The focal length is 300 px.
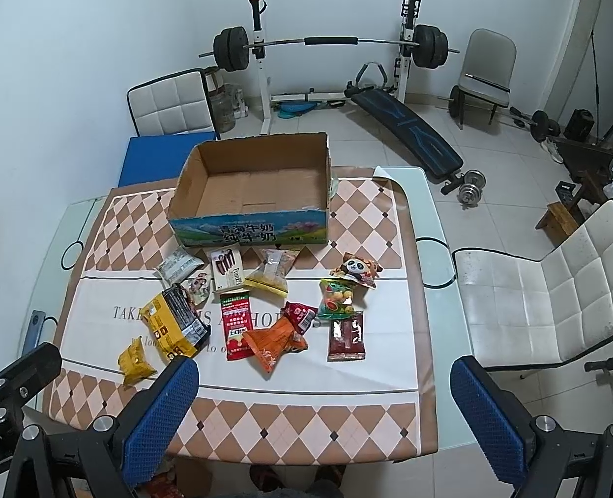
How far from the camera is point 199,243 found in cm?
65.2

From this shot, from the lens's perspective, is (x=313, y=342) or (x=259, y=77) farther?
(x=259, y=77)

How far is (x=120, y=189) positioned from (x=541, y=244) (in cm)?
208.7

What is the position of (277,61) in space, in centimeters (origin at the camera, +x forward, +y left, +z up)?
(196.1, 23.9, 141.0)

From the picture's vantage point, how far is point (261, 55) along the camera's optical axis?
5.610 feet

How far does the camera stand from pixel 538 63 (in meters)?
1.609

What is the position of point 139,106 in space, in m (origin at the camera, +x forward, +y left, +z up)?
(1.157, 0.788, 0.678)

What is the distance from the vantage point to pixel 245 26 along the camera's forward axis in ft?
5.508

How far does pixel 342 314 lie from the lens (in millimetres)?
550

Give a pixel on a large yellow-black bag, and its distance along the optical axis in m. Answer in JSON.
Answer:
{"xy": [174, 321], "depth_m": 0.535}

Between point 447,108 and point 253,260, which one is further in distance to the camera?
point 447,108

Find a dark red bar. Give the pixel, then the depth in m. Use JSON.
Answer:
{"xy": [347, 336], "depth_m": 0.533}

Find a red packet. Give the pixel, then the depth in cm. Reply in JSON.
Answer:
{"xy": [237, 328], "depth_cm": 55.5}

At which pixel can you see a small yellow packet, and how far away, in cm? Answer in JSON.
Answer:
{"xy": [136, 364], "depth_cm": 48.9}

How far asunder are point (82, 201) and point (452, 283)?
113.9 centimetres

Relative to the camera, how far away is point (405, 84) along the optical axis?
1.864m

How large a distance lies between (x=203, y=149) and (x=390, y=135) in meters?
1.640

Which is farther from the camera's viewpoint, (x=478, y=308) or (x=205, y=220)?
(x=478, y=308)

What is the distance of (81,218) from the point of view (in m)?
0.790

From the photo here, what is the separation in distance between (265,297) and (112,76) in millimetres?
1200

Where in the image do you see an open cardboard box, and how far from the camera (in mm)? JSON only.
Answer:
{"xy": [253, 188], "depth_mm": 750}

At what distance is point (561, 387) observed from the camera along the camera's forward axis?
0.946 metres

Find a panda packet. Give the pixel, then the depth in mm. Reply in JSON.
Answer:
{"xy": [359, 269], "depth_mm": 575}
